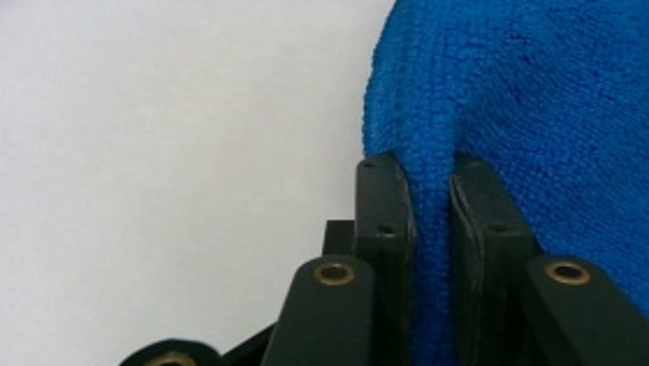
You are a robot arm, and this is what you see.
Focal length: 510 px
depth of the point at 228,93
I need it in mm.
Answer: 193
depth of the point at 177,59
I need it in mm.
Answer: 208
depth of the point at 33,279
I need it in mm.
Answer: 182
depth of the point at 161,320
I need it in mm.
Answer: 163
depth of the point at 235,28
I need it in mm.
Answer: 206
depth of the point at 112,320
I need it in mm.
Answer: 167
